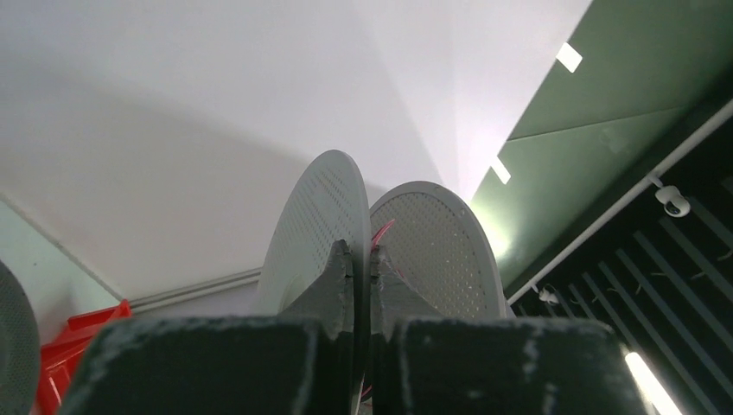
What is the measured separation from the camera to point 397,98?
2.188 feet

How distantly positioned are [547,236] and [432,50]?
1830 mm

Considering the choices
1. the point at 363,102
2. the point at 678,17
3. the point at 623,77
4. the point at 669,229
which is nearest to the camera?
the point at 363,102

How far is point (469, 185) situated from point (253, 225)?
1.925 ft

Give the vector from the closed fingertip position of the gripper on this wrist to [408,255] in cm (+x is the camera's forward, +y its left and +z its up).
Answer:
(6.0, -2.4, -0.8)

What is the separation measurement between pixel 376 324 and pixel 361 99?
1.967ft

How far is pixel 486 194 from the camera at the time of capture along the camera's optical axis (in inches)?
60.25

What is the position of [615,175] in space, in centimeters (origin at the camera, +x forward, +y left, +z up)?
(172.0, -114.5, 14.9)

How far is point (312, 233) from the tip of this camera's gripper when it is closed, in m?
0.049

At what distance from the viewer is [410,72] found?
0.625 m

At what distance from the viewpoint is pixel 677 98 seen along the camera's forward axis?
4.530 ft

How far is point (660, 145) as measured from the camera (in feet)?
4.997

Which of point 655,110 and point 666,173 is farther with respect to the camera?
point 666,173

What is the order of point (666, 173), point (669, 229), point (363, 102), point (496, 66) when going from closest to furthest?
point (363, 102)
point (496, 66)
point (666, 173)
point (669, 229)

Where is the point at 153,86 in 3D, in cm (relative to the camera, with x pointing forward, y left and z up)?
(48.8, 28.6, 16.0)

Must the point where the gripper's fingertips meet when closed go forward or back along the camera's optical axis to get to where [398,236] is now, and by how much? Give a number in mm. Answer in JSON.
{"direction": "forward", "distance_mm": 68}

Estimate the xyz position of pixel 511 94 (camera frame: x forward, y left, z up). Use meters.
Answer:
(0.774, -0.296, 0.236)

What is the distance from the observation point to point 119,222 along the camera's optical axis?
66.7cm

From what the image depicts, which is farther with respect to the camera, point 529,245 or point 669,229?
point 529,245

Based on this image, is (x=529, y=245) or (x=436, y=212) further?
(x=529, y=245)

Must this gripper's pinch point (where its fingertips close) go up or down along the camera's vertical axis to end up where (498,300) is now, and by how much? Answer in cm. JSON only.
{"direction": "down", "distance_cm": 2.1}

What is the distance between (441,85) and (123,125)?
514 mm

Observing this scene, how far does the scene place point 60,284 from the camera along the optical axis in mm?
599

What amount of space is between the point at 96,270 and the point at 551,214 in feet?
6.204

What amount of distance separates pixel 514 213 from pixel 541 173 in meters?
0.305

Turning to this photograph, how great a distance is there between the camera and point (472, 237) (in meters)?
0.180

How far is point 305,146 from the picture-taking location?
0.681 m
